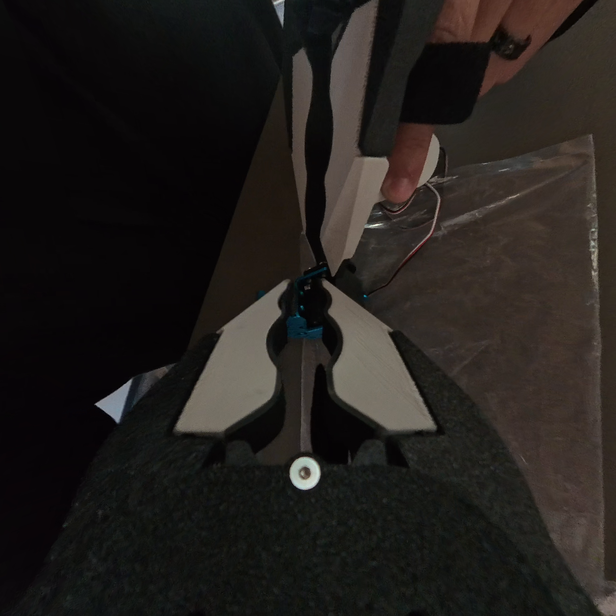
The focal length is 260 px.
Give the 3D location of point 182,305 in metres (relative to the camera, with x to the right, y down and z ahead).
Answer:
(-0.133, -0.003, 0.272)

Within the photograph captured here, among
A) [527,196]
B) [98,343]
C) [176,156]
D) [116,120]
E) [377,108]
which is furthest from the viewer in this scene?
[98,343]

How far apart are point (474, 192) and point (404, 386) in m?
0.150

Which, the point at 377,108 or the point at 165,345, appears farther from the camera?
the point at 165,345

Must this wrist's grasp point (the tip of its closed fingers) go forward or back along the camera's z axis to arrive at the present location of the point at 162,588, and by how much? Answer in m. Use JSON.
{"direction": "back", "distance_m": 0.114}

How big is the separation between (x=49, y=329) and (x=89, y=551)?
0.220m

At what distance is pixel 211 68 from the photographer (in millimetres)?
204

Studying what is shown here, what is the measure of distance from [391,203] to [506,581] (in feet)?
0.632

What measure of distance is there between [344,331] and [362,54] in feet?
0.303

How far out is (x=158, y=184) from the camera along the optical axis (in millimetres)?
207

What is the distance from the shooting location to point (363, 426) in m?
0.065

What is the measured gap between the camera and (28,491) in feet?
0.658

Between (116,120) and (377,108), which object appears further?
(116,120)

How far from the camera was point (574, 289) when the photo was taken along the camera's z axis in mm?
136

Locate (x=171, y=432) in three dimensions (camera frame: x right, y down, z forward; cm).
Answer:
(-3.3, 3.0, 6.3)

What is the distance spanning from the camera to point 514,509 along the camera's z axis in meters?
0.050

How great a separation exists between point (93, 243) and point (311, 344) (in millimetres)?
186

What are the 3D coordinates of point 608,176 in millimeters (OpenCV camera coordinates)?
(153, -67, 132)

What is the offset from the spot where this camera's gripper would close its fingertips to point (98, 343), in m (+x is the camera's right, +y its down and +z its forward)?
(-0.183, 0.046, 0.074)

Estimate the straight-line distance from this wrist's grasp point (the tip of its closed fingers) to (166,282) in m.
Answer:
0.165

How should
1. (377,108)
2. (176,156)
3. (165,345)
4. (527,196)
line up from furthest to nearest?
(165,345)
(176,156)
(527,196)
(377,108)

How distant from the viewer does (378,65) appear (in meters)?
0.079

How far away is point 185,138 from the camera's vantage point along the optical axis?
206 mm

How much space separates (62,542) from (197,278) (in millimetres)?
249

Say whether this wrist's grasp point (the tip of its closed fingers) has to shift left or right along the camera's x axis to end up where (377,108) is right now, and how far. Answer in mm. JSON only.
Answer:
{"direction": "right", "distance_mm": 24}

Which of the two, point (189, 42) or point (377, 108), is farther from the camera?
point (189, 42)

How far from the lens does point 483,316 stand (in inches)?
6.15
